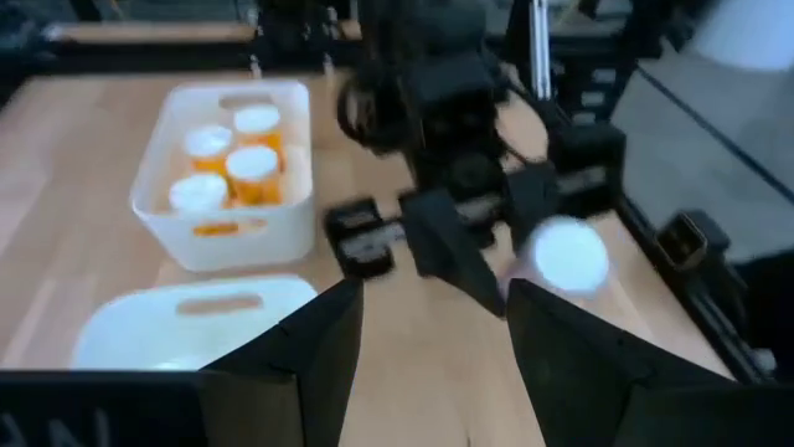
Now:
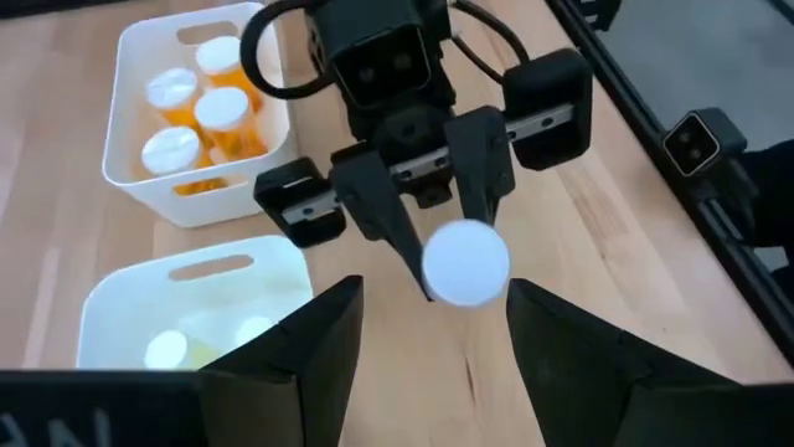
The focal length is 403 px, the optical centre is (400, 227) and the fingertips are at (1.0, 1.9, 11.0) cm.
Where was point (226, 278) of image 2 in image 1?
[233, 317]
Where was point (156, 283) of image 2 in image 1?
[161, 313]
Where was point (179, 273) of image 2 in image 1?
[186, 306]
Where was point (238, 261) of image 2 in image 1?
[248, 299]
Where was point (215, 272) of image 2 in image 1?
[223, 309]
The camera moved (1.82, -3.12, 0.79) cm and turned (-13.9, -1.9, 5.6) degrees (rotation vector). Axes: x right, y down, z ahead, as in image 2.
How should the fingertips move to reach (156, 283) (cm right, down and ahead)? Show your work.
Same point in image 1: (161, 313)
Lens distortion: small
Corrected for the turn = (161, 313) rotated by (13.9, 1.9, -5.6) degrees = (189, 235)
Parallax in y = 235 - 283 = -48 px
Pixels from centre = 235 - 227 = 8 px
Depth = (focal length * move down - pixels from centre * move ahead) / parallax = (403 * (-3.12) - 8 * 0.79) / (-48) = (-1257.36 - 6.32) / (-48) = -1263.68 / (-48) = 26.3 cm
Right of the camera ~ -16.1 cm
Down from the camera ~ 3.8 cm
Offset = (right, down, depth) - fingertips = (-16.1, 3.8, 26.3) - (1.0, 1.9, 11.0) = (-17.1, 1.9, 15.3) cm
Between the fingers? no
